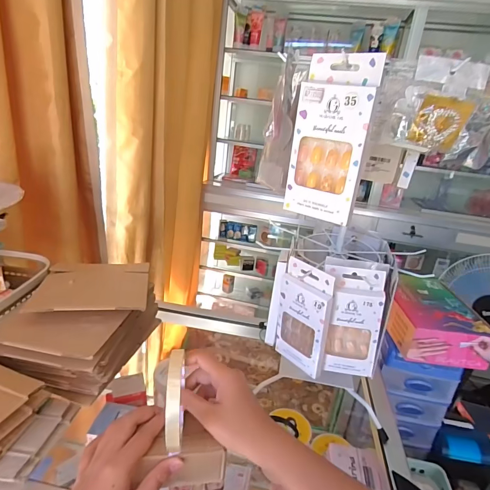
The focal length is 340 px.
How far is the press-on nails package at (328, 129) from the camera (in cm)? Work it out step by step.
Opposite edges: (351, 52), (314, 218)
Physical size ≈ 15.7 cm
Apparent size = √((351 - 314)² + (218 - 52)²) = 170 px
Depth = focal length × physical size / apparent size = 340 × 15.7 / 170 = 31.4 cm
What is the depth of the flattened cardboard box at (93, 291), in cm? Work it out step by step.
Opposite edges: (26, 301), (147, 300)
Physical size ≈ 19.4 cm
Apparent size = √((147 - 26)² + (301 - 300)²) = 121 px
Depth = focal length × physical size / apparent size = 340 × 19.4 / 121 = 54.5 cm
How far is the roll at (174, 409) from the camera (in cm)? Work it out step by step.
Opposite edges: (176, 349), (172, 456)
Physical size ≈ 10.9 cm
Apparent size = √((176 - 172)² + (456 - 349)²) = 107 px
Depth = focal length × physical size / apparent size = 340 × 10.9 / 107 = 34.6 cm
